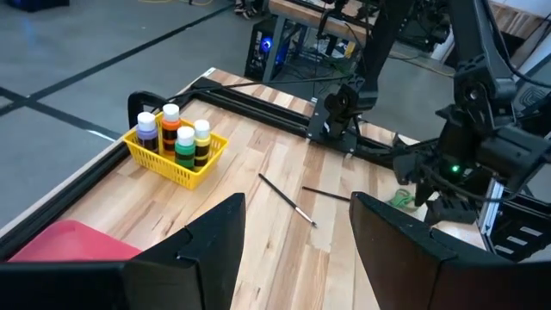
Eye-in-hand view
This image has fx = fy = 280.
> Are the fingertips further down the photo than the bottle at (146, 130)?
Yes.
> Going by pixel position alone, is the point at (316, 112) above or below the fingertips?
The point at (316, 112) appears above the fingertips in the image.
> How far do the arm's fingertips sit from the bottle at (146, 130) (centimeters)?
It measures 42.4 cm.
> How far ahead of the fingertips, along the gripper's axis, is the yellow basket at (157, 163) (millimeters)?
Roughly 347 mm ahead of the tips.
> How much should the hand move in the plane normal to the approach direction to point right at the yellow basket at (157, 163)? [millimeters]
Move 216 mm to the left and 116 mm down.
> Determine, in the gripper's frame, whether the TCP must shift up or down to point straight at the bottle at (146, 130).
To aim directly at the bottle at (146, 130), the end effector must shift, in its own frame, down.
